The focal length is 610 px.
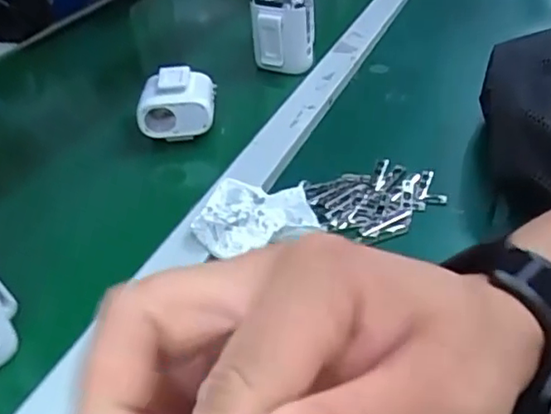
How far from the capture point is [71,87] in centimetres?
97.3

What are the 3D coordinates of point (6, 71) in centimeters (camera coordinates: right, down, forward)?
(-40.2, -20.2, 93.4)

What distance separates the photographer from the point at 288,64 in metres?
0.69

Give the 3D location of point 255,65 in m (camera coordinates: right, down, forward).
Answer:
(-0.023, -0.165, 0.726)

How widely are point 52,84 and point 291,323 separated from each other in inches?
36.10

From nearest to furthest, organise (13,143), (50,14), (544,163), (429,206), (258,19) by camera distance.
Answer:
(544,163)
(429,206)
(258,19)
(50,14)
(13,143)

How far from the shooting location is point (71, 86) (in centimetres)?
97.3

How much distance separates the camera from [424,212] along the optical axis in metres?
0.47

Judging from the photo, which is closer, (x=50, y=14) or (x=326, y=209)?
(x=326, y=209)

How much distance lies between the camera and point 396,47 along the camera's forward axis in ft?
2.53

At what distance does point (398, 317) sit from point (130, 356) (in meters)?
0.07

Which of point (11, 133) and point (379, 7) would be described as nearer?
point (379, 7)

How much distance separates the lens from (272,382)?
13.4 cm

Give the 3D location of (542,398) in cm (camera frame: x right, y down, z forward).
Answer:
(8.6, 6.2, 19.5)

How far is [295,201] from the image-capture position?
1.490 ft

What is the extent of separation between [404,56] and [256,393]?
0.69 m

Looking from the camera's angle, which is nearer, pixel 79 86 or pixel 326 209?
pixel 326 209

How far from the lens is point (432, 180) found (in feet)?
1.63

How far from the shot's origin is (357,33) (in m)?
0.76

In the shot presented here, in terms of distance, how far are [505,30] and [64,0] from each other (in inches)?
25.41

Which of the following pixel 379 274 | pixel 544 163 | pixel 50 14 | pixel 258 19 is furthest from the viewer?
pixel 50 14

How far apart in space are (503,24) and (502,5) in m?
0.06
